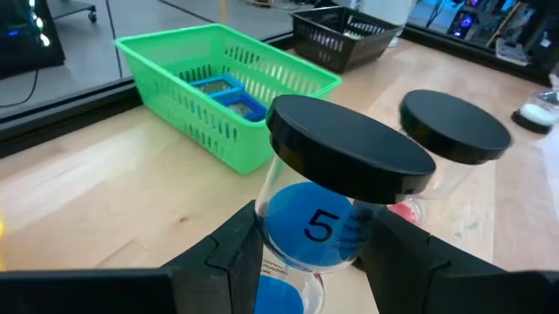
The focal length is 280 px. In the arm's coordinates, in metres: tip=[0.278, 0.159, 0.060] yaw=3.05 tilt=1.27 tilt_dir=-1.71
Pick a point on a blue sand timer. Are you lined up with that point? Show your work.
Blue sand timer: at (349, 157)
Going straight down, the gripper lands at: (307, 209)
Offset right in the image ≈ -0.003 m
Offset up in the image ≈ -0.027 m (as if seen from straight overhead; perspective puts the point's pixel above the landing spot)
Image right, in the arm's axes = (cos(yaw), sin(yaw)) = (cos(3.05), sin(3.05)) = (-0.996, 0.091)
Image up, in the arm's axes = (-sin(yaw), cos(yaw)) = (-0.091, -0.996)
Move = offset right × image right + offset up × image up = -0.003 × (-0.996, 0.091) + (-0.027) × (-0.091, -0.996) = (0.005, 0.027) m
New position = tip + move = (0.278, 0.159) + (0.005, 0.027) = (0.283, 0.186) m
Length of the move = √(0.005² + 0.027²) = 0.027 m
Lined up (within 0.02 m)? 0.027 ≥ 0.02, so no
